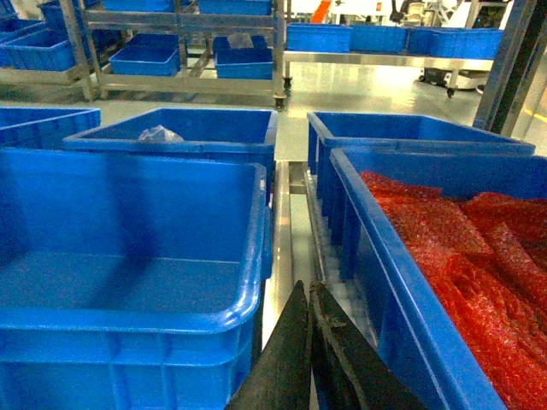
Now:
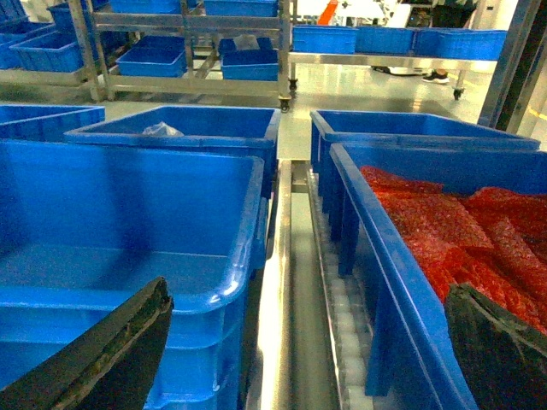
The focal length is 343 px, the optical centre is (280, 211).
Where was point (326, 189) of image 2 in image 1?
[325, 192]
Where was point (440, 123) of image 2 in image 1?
[436, 125]
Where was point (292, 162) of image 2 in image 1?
[290, 163]
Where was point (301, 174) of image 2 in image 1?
[298, 175]
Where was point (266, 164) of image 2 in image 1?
[267, 171]
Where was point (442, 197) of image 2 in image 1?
[440, 202]
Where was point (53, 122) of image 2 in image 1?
[50, 126]
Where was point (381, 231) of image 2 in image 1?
[387, 244]
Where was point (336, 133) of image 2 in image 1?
[335, 138]
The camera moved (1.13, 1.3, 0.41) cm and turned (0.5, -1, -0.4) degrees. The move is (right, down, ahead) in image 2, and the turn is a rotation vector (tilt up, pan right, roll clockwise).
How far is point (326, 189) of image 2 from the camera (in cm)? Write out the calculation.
In image 1: (325, 192)
Lens distortion: small
Corrected for the turn = (325, 192) rotated by (-0.5, 1, 0.4) degrees = (331, 195)
Shift in y = 195 − 189 = 6 px, too small to triangulate
Estimated depth ≈ 67.1 cm
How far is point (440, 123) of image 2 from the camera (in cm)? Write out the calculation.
In image 1: (436, 125)
Lens distortion: small
Corrected for the turn = (436, 125) rotated by (-0.5, 1, 0.4) degrees = (444, 129)
Shift in y = 129 − 123 = 6 px, too small to triangulate
Estimated depth ≈ 95.4 cm
